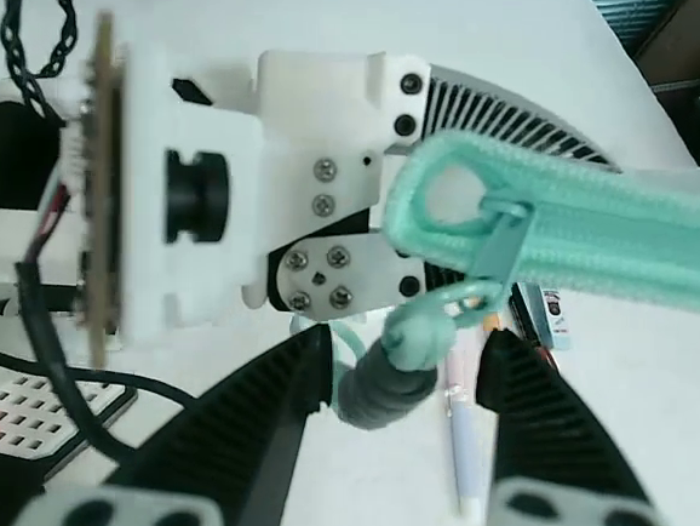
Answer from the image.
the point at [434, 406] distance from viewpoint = 13.9 inches
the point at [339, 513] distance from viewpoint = 12.5 inches
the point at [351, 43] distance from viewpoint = 17.9 inches
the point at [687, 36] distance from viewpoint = 43.8 inches
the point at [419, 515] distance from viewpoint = 12.9 inches
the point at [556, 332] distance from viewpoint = 15.0 inches
